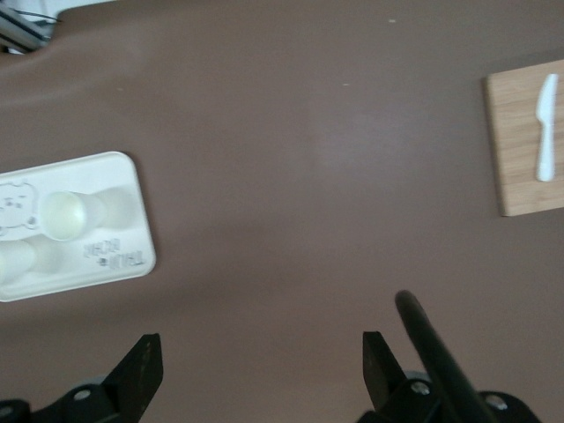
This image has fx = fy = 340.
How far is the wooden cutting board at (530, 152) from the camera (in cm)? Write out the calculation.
Real span: about 23.4 cm
Endpoints: (525, 68), (535, 210)
Span in pixels = sqrt((535 - 525)^2 + (210 - 68)^2) = 142 px
Distance = focal length * real span / span in pixels = 340 * 23.4 / 142 = 56.0 cm
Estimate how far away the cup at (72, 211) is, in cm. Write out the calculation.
Real span: about 7.2 cm
Endpoints: (72, 192), (72, 239)
Span in pixels = 239 - 192 = 47 px
Distance = focal length * real span / span in pixels = 340 * 7.2 / 47 = 52.1 cm
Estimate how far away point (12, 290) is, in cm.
60.8
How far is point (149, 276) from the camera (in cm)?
60.6
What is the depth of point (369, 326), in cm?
60.6
